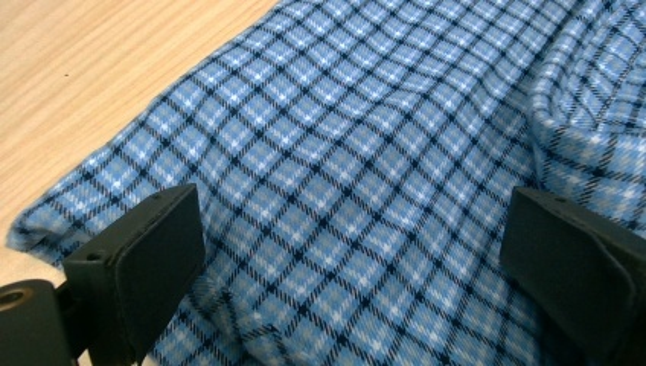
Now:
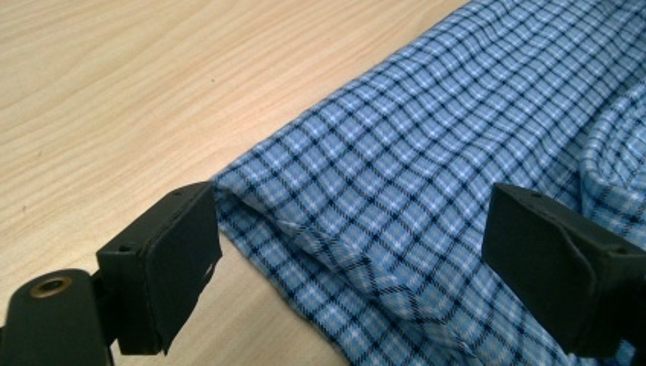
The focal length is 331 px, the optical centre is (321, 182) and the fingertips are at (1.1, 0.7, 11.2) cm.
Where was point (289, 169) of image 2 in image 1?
[135, 191]
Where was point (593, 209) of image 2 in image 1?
[545, 164]
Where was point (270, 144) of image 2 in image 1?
[107, 157]
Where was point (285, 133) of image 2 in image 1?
[127, 137]
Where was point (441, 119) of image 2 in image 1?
[341, 76]
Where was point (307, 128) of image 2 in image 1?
[152, 125]
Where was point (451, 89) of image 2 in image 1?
[359, 30]
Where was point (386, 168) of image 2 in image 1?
[258, 162]
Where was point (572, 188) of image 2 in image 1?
[526, 138]
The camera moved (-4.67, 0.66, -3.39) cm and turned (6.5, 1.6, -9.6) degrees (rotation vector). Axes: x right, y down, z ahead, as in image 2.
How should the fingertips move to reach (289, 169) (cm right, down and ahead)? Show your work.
Match in image 1: (135, 191)
Lens distortion: small
Without the rotation = (135, 191) rotated by (-6.5, -1.6, 9.6) degrees = (120, 196)
Parallax in x = 120 - 289 = -169 px
Pixels from centre = 120 - 321 = -201 px
Depth = (focal length × move right - pixels from centre × move ahead) / parallax = (331 × (-4.67) - (-201) × (-3.39)) / (-169) = (-1545.77 - 681.39) / (-169) = -2227.16 / (-169) = 13.2 cm
Right of the camera = (x - centre x) × depth / focal length = (289 - 321) × 13.2 / 331 = -1.3 cm
Down from the camera = (y - centre y) × depth / focal length = (169 - 182) × 13.2 / 331 = -0.5 cm
Offset = (right, down, depth) - fingertips = (-1.3, -0.5, 13.2) - (1.1, 0.7, 11.2) = (-2.4, -1.2, 2.0) cm
Is that point where the fingertips would close? no
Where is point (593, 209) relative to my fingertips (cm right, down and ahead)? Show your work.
Match in image 1: (545, 164)
Lens distortion: small
Without the rotation = (545, 164) rotated by (-6.5, -1.6, 9.6) degrees = (530, 238)
Parallax in x = 530 - 593 = -63 px
Pixels from centre = 530 - 321 = 209 px
Depth = (focal length × move right - pixels from centre × move ahead) / parallax = (331 × (-4.67) - 209 × (-3.39)) / (-63) = (-1545.77 - (-708.51)) / (-63) = -837.26 / (-63) = 13.3 cm
Right of the camera ≈ 11.1 cm
Down from the camera ≈ 1.1 cm
Offset = (right, down, depth) - fingertips = (11.1, 1.1, 13.3) - (1.1, 0.7, 11.2) = (10.0, 0.4, 2.1) cm
Is that point where the fingertips would close? no
